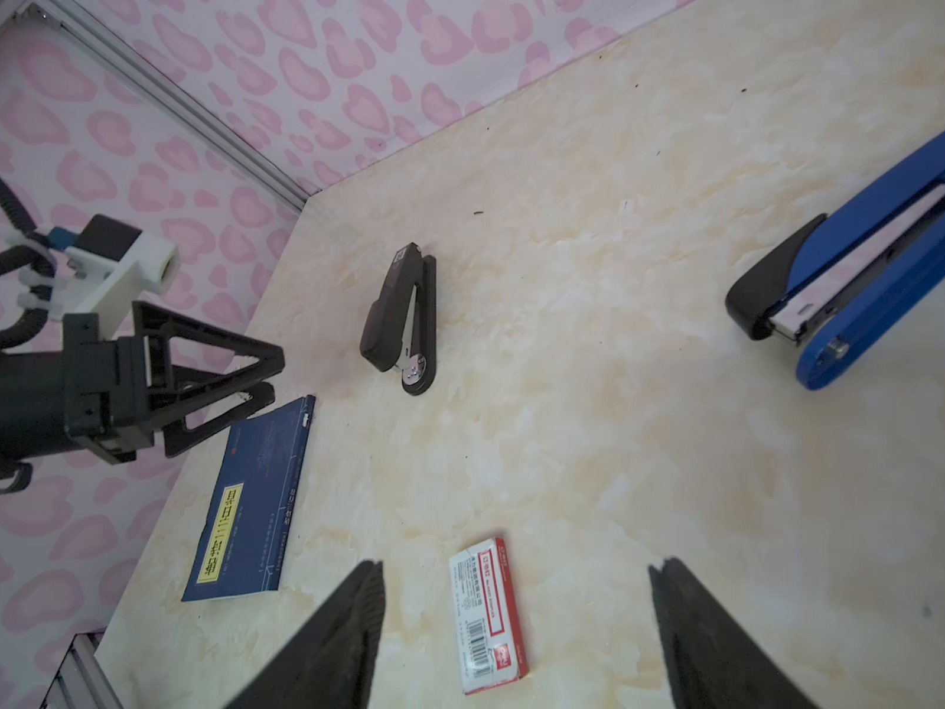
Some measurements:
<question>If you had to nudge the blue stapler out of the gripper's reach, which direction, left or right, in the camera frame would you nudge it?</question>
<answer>right</answer>
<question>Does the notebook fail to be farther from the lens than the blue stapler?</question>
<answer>no</answer>
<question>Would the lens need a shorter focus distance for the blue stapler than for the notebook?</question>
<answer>yes</answer>
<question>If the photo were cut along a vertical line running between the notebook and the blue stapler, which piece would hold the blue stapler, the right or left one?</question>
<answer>right</answer>
